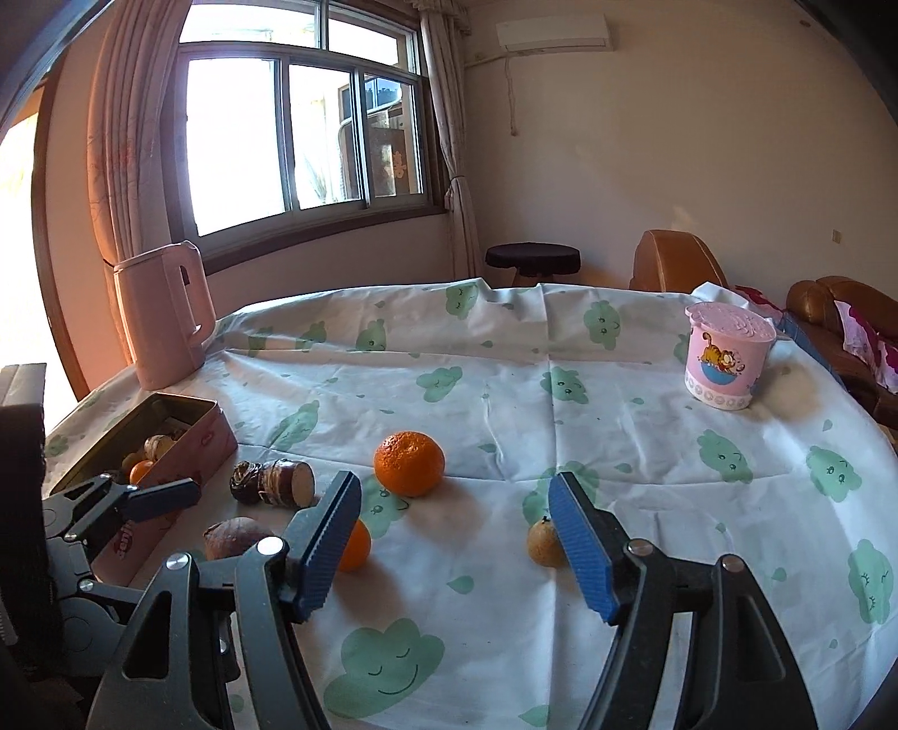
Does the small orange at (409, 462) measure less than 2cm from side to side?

No.

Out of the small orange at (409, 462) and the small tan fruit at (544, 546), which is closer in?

The small tan fruit.

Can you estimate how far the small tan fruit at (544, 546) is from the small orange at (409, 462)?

10cm.

